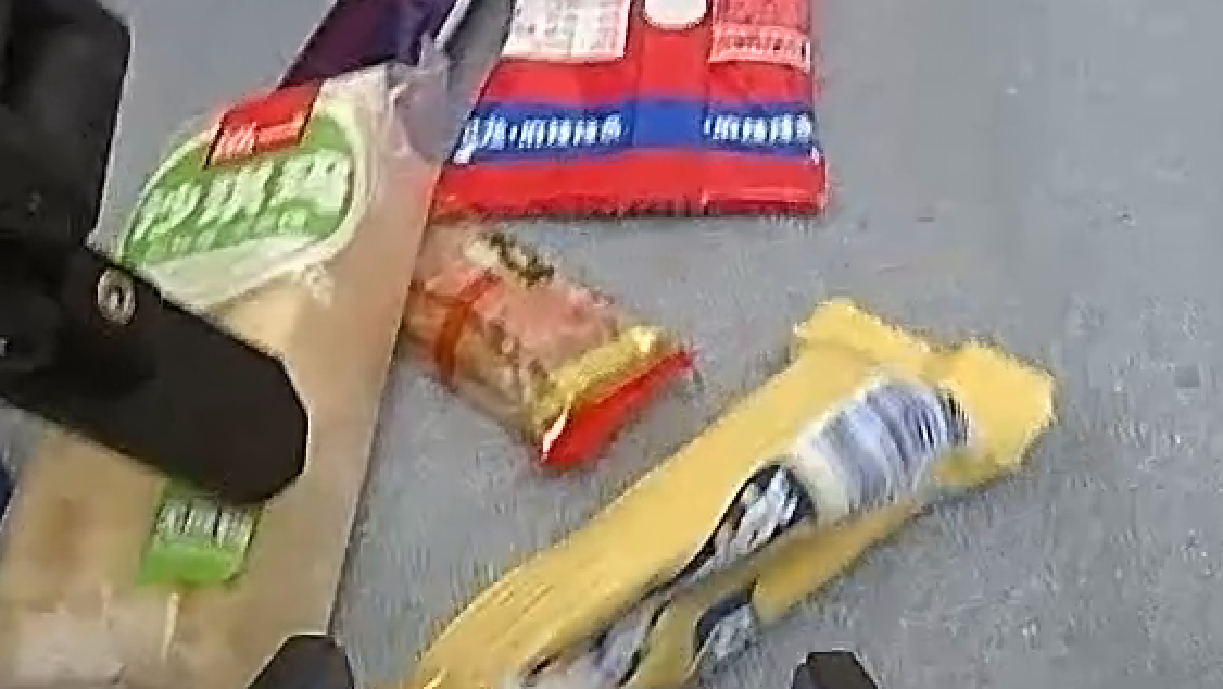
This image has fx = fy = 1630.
Q1. If I stand where the camera is, which way do I move my hand to go from the bar to the small red-gold candy at <548, 342>, left or right?
A1. right

Q2. If this photo were cropped to just its left half, would most of the bar survive the crop?
A2. yes

Q3. If pixels are streamed from the bottom row upward, does the small red-gold candy at <548, 342> arrive before the bar?
A3. no

